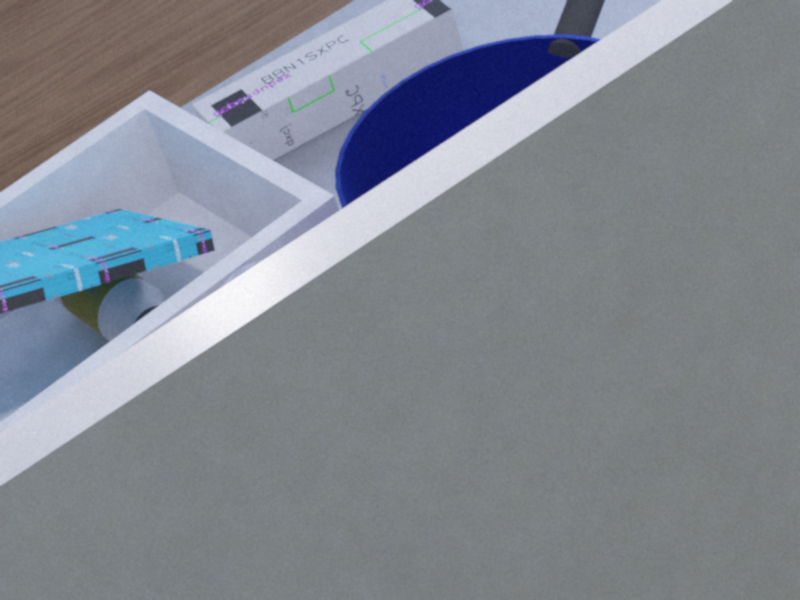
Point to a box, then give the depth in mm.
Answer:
[331,76], 1389 mm

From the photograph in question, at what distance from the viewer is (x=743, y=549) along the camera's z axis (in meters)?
0.814

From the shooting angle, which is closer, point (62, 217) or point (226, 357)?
point (226, 357)

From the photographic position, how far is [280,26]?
303.6 centimetres

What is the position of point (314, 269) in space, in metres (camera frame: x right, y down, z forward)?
(-0.026, -0.009, 0.623)

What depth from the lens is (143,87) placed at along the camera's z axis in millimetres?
3006

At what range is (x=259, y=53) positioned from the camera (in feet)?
9.829

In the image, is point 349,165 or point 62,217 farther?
point 62,217

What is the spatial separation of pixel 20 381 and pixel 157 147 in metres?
0.188

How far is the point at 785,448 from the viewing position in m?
0.800

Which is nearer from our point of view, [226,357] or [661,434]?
[226,357]

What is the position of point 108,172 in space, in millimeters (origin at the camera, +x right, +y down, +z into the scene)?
(-191, -84, 1350)

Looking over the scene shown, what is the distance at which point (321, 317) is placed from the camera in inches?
24.76

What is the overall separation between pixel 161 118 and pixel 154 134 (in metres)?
0.029

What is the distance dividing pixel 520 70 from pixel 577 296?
1.870 ft

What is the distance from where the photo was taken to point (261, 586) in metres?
0.666

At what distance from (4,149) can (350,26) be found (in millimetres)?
1643

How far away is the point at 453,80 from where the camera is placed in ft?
4.080
